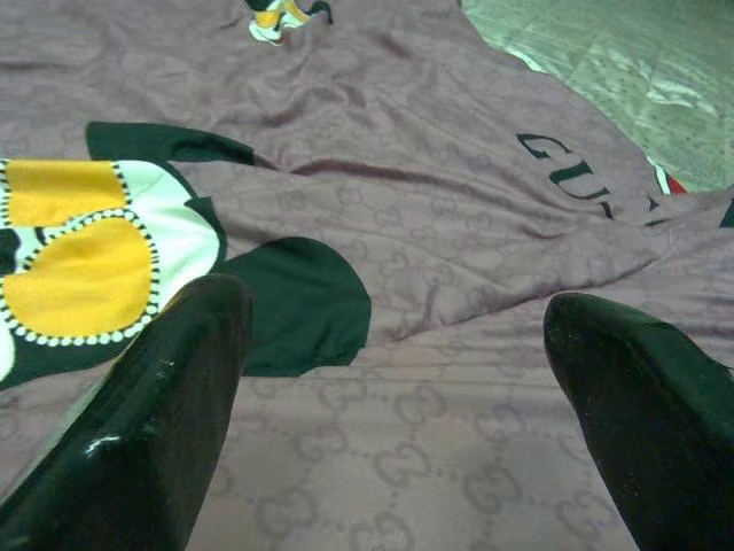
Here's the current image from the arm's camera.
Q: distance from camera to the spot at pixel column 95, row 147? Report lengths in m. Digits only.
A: 0.296
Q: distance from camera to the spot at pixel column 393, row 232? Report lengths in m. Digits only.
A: 0.286
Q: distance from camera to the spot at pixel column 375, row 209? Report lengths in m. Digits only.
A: 0.296
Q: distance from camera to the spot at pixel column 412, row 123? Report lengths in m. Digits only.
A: 0.379
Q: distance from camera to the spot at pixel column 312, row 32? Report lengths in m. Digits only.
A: 0.491
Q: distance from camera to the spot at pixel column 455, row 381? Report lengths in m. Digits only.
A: 0.192
